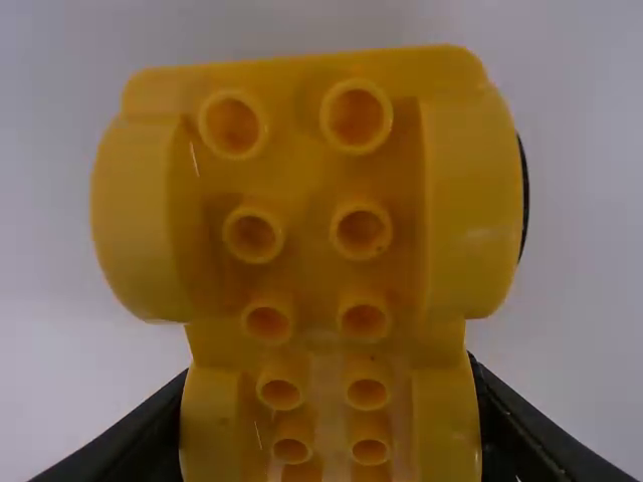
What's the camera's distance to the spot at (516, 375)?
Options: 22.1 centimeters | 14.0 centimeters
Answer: 14.0 centimeters
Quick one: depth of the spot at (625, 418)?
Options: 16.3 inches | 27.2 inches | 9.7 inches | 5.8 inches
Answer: 5.8 inches
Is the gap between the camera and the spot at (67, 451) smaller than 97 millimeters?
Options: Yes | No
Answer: No
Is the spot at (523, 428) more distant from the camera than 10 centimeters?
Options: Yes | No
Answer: No
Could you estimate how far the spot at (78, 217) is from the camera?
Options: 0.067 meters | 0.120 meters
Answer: 0.120 meters
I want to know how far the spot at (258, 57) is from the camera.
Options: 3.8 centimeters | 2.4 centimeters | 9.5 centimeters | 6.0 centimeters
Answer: 9.5 centimeters
